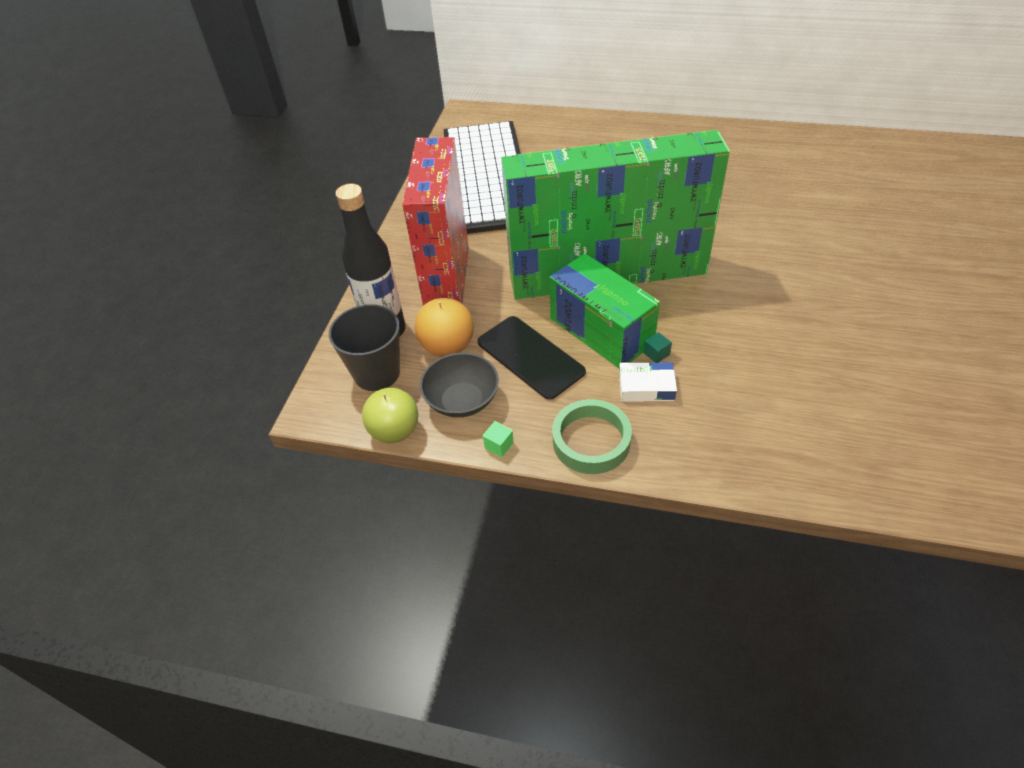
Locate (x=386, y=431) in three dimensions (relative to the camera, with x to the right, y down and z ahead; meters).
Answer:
(-0.150, 0.057, 0.887)

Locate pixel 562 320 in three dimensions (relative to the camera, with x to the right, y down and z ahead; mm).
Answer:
(70, -88, 1030)

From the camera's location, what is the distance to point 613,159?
0.94 meters

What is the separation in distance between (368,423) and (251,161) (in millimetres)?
2088

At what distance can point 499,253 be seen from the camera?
3.784 feet

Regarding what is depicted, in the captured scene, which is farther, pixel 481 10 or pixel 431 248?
pixel 481 10

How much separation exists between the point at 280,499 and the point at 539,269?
983 mm

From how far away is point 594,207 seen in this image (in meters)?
0.98

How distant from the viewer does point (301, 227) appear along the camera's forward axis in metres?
2.38

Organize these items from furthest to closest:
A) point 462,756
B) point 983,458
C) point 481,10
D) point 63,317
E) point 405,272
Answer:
point 63,317, point 481,10, point 405,272, point 983,458, point 462,756

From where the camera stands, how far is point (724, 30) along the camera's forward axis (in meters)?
1.25

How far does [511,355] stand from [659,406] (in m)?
0.21

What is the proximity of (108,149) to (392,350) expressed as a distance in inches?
94.78

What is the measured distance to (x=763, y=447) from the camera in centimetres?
89.3

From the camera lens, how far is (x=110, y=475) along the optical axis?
1.79 m

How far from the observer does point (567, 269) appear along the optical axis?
1.00 m

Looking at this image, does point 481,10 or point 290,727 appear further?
point 481,10

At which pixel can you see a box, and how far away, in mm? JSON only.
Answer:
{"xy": [603, 309], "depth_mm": 946}
